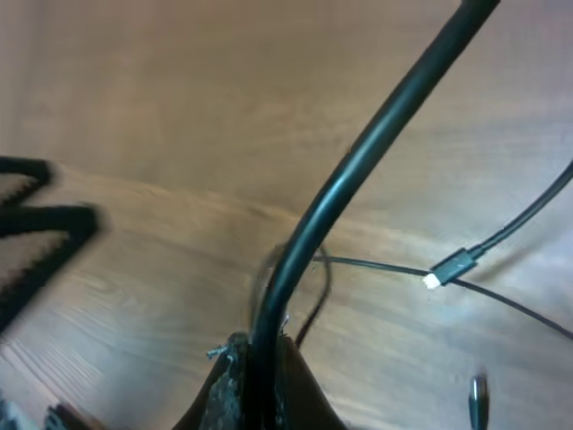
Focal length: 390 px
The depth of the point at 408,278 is 356 millimeters.
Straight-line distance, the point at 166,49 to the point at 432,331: 544 millimeters.
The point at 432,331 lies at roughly 339 millimeters from the camera.
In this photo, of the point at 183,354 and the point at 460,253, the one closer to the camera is the point at 460,253.
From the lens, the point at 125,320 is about 545 millimeters away.
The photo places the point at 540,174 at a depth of 317 millimeters.
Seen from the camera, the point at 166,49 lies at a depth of 598 millimeters.
